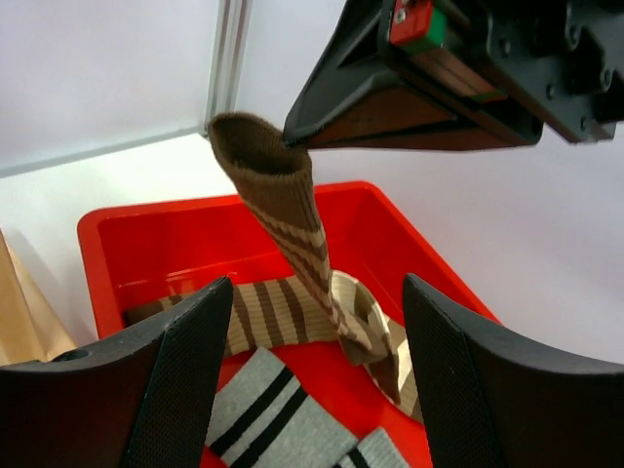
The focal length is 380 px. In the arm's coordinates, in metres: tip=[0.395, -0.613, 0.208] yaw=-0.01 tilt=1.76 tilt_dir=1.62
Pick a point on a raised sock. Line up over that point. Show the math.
Raised sock: pixel (292, 224)
Going straight down, the gripper lands at: (313, 283)
Offset right in the picture ≈ -0.012 m
Offset up in the picture ≈ 0.018 m
Picture right, in the arm's axes = (cos(yaw), sin(yaw)) = (cos(-0.01), sin(-0.01)) = (1.000, -0.010)
Picture up, in the arm's axes = (-sin(yaw), cos(yaw)) = (0.010, 1.000)
Move = offset right × picture right + offset up × picture up = -0.012 × (1.000, -0.010) + 0.018 × (0.010, 1.000) = (-0.012, 0.018) m
New position = tip + move = (0.395, -0.613) + (-0.012, 0.018) = (0.383, -0.595) m
Length of the move = √((-0.012)² + 0.018²) = 0.022 m
Already lined up (within 0.02 m)? 0.022 ≥ 0.02, so no
